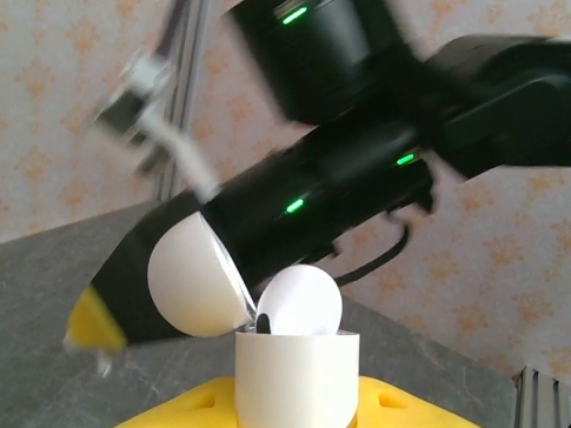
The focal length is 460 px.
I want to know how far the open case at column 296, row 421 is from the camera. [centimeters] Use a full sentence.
In this image, the depth of the open case at column 296, row 421 is roughly 6.7 centimeters.
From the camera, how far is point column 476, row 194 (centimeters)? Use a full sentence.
Relative to the camera, point column 476, row 194 sits at a depth of 68.3 centimeters.
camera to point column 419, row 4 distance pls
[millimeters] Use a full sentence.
Measured from the camera, point column 419, row 4 is 669 millimeters away.
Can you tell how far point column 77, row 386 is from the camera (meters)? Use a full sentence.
From the lens, point column 77, row 386 is about 0.461 meters away.
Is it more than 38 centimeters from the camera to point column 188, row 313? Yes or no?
no
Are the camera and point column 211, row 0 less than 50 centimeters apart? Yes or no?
no
